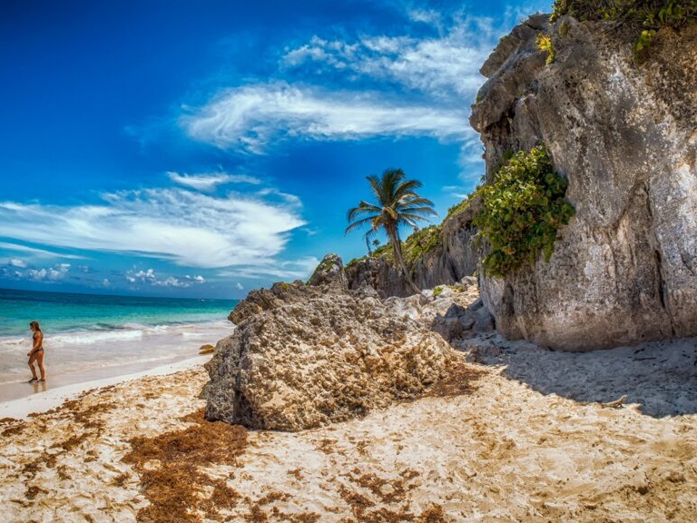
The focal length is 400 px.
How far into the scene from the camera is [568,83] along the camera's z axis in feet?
24.7

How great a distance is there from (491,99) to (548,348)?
25.2 feet

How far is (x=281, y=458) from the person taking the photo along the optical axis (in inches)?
190

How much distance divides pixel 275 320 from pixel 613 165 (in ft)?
21.1

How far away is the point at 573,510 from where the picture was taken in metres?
3.44

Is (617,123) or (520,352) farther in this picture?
(520,352)

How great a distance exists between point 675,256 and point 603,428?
3.57 metres

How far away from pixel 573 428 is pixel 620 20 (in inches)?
260

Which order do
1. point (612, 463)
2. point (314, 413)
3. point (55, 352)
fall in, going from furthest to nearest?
point (55, 352), point (314, 413), point (612, 463)

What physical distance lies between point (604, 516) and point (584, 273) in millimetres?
5282

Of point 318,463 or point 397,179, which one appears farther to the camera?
point 397,179

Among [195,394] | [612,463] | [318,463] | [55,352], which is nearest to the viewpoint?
[612,463]

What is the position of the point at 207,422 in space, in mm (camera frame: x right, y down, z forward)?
(-2179, 2479, 6047)

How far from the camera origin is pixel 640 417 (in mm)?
4672

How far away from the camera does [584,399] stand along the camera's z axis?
18.2ft

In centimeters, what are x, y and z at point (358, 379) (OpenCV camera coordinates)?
(14, 197, 664)

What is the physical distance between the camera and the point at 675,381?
5.43m

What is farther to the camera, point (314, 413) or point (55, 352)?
point (55, 352)

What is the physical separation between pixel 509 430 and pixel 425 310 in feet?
29.5

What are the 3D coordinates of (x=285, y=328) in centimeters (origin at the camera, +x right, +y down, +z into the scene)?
(-109, 115, 679)

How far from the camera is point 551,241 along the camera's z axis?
26.7 ft

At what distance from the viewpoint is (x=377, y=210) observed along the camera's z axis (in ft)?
88.1

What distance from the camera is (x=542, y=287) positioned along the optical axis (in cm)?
849
